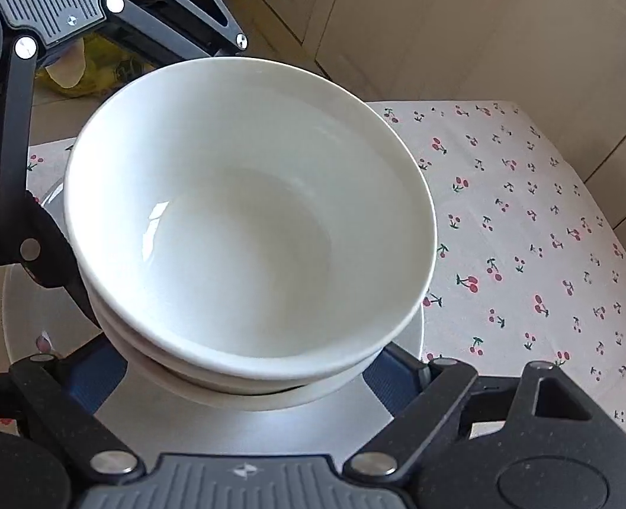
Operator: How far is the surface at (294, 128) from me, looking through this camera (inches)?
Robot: Looks like 5.7 in.
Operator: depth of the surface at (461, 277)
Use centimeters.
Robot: Roughly 27.6 cm from the viewpoint.
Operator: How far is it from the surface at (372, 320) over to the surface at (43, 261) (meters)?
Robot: Somewhere around 0.100 m.
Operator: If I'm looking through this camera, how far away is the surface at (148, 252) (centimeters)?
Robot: Its depth is about 13.3 cm.
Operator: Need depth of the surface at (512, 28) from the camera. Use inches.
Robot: Approximately 24.4 in.
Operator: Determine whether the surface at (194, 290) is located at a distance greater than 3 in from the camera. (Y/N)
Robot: Y
